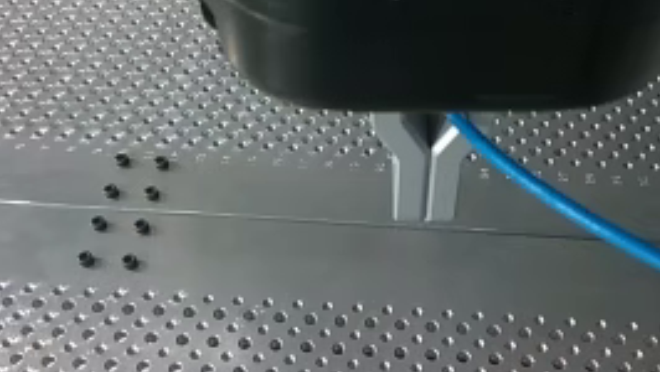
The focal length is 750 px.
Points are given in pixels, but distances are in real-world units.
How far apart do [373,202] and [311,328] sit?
0.366 ft

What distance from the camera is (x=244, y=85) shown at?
2.121 feet

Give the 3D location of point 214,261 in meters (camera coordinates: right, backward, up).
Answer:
(-0.079, -0.525, -0.052)

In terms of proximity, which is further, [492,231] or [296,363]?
[492,231]

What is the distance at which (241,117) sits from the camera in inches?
24.10

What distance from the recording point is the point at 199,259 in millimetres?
526

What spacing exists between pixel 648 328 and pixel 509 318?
0.295 ft

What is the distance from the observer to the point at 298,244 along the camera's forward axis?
0.532 meters

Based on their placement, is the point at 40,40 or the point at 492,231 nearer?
the point at 492,231

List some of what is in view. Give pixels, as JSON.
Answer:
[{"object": "blue cable", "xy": [636, 249]}]

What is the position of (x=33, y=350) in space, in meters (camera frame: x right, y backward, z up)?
(-0.186, -0.487, -0.104)

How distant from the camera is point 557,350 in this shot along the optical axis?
47.5 centimetres

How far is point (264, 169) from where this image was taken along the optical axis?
57.6 cm

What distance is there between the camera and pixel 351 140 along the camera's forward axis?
23.38 inches

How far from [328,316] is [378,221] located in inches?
3.31

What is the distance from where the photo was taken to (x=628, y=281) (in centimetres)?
50.6

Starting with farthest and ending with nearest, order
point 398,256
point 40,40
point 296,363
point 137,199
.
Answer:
1. point 40,40
2. point 137,199
3. point 398,256
4. point 296,363

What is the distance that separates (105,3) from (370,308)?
40.3 centimetres
